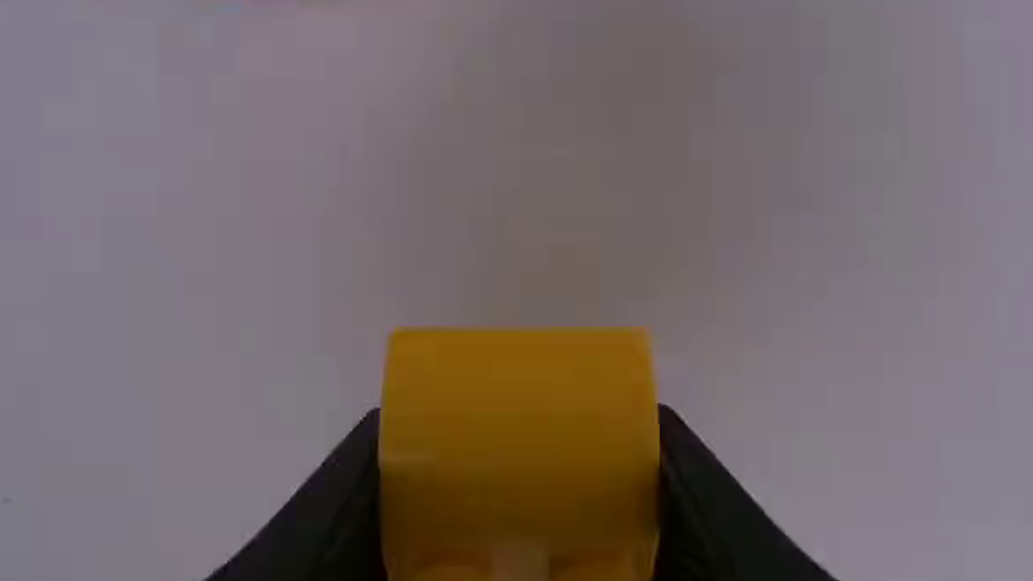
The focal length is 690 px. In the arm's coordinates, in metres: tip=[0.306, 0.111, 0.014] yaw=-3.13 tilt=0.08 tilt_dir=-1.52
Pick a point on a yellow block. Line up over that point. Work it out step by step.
Yellow block: at (520, 438)
Going straight down, the gripper lands at: (527, 445)
Offset right in the picture ≈ 0.000 m
Offset up in the picture ≈ 0.012 m
Picture right, in the arm's axes = (cos(yaw), sin(yaw)) = (cos(-3.13), sin(-3.13)) = (-1.000, -0.012)
Picture up, in the arm's axes = (-sin(yaw), cos(yaw)) = (0.012, -1.000)
Move = offset right * picture right + offset up * picture up = 0.000 * (-1.000, -0.012) + 0.012 * (0.012, -1.000) = (0.000, -0.012) m
New position = tip + move = (0.306, 0.111) + (0.000, -0.012) = (0.306, 0.099) m
Length of the move = sqrt(0.000^2 + (-0.012)^2) = 0.012 m
Already lined up (within 0.02 m)? 0.012 < 0.02, so yes
